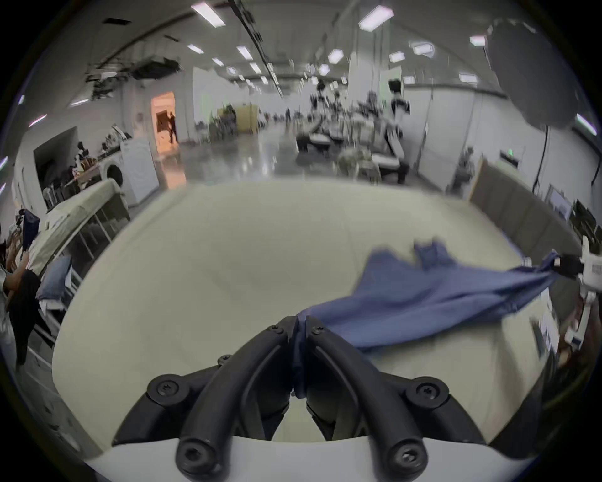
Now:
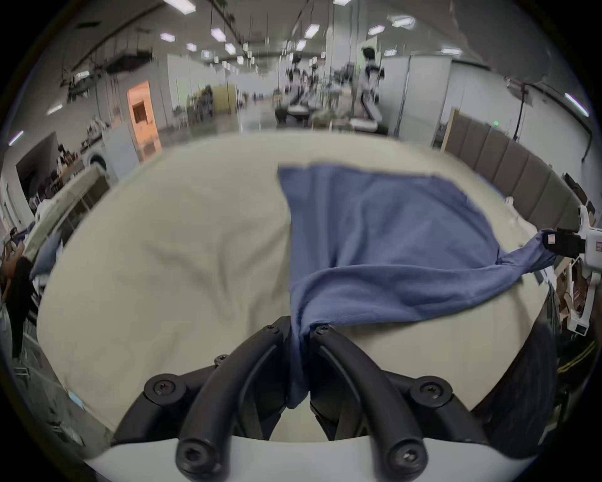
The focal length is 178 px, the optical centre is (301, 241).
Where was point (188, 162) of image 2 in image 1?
[215, 225]
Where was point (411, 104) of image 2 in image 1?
[432, 138]
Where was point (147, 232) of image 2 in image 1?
[183, 336]
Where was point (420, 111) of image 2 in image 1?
[441, 147]
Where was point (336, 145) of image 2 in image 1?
[373, 218]
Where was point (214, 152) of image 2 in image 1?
[244, 215]
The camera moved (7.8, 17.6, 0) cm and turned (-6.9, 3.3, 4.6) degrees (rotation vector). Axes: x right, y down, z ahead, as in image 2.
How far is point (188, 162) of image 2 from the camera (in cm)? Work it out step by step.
In image 1: (215, 225)
Lens distortion: too large to triangulate
Estimated depth ≈ 47.6 cm
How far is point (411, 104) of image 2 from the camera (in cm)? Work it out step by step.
In image 1: (432, 138)
Lens distortion: too large to triangulate
Estimated depth ≈ 208.6 cm
